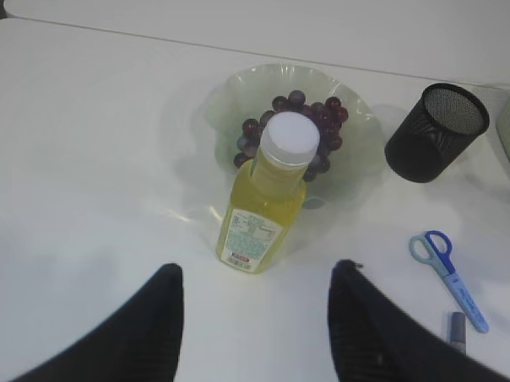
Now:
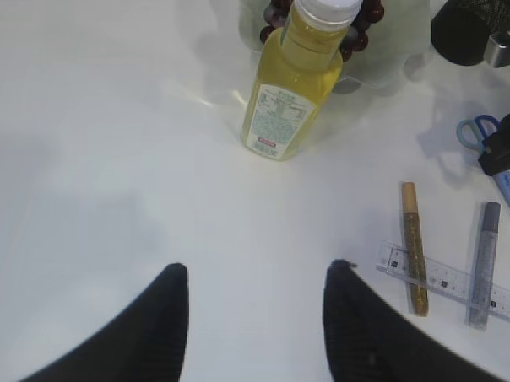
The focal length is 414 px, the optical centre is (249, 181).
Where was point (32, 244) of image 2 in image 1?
[1, 368]
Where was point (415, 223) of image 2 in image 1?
hidden
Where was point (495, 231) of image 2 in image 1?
[463, 342]
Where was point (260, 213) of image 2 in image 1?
[234, 329]
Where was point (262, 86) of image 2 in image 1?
[234, 210]
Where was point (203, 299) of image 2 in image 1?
out of view
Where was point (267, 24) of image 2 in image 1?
[240, 151]
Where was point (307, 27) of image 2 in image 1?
[272, 166]
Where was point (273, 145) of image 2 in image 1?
[246, 260]
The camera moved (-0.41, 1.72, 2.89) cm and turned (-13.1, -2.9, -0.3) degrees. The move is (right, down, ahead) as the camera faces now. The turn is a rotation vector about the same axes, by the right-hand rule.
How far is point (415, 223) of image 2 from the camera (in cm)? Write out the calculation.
In image 1: hidden, so can't triangulate
Estimated depth ~ 41.1 cm
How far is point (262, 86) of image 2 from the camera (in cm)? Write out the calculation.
In image 1: (234, 210)
Lens distortion: small
With the camera's turn undone = (234, 210) rotated by (13.1, 2.9, 0.3) degrees = (255, 115)
Shift in y = 115 - 86 = 29 px
Pixels from centre = 115 - 181 = -66 px
Depth = (focal length * move down - pixels from centre * move ahead) / shift = (414 * 1.72 - (-66) * 2.89) / 29 = (712.08 - (-190.74)) / 29 = 902.82 / 29 = 31.1 cm
